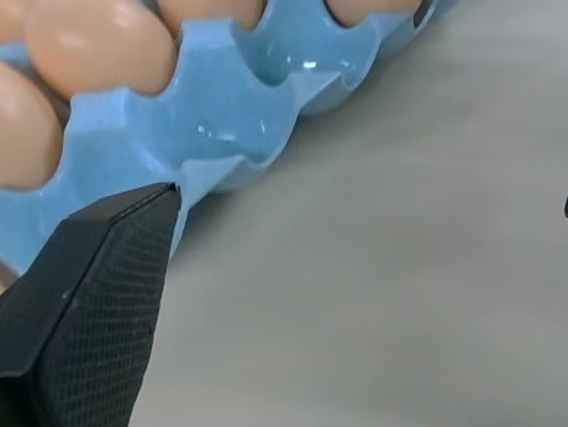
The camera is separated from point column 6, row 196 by 16 centimeters.
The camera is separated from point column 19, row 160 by 17 centimeters.
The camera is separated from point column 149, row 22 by 19 centimeters.
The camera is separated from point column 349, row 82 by 21 centimeters.
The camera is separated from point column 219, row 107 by 20 centimeters.
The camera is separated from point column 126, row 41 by 18 centimeters.
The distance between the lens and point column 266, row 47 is 22 centimeters.
